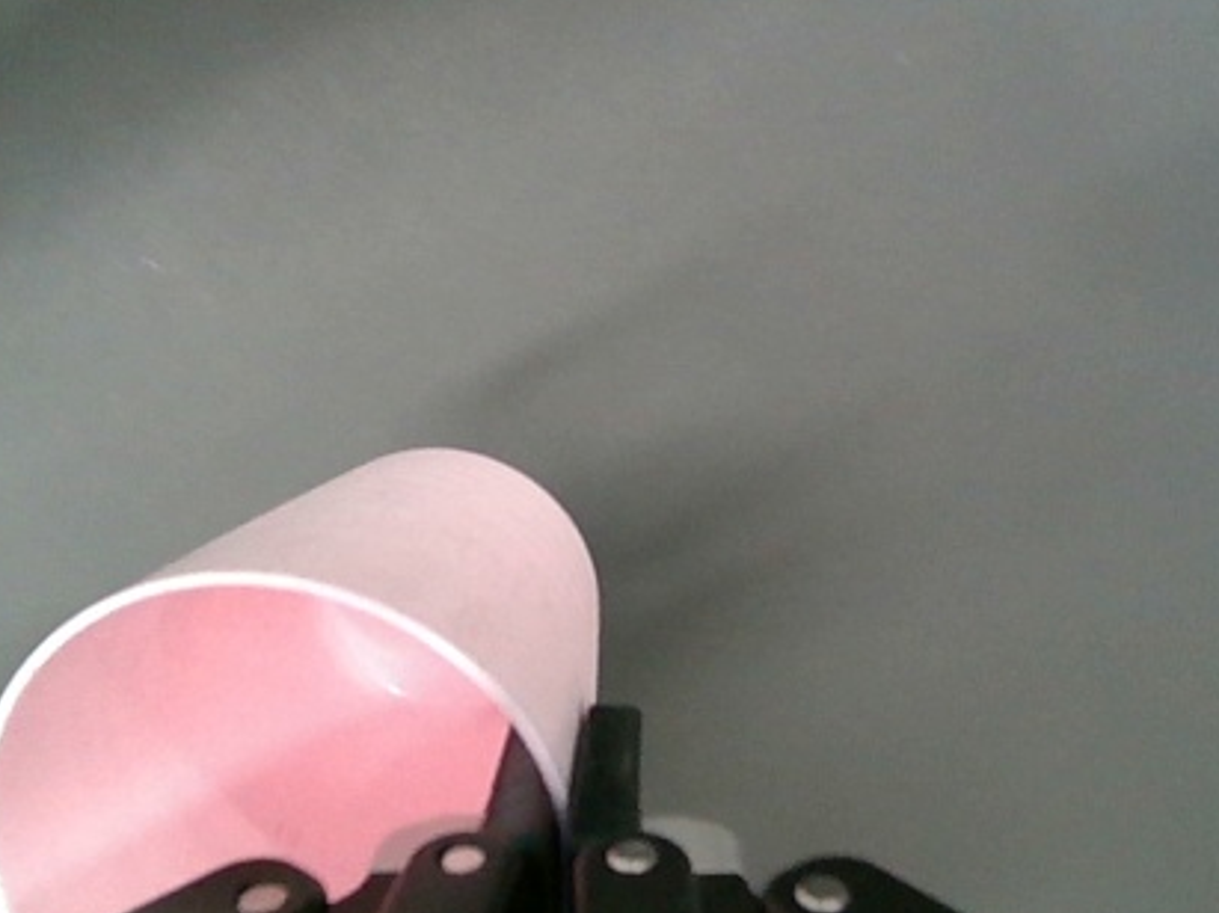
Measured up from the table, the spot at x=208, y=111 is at 0.000m.
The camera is 0.545m above the table.
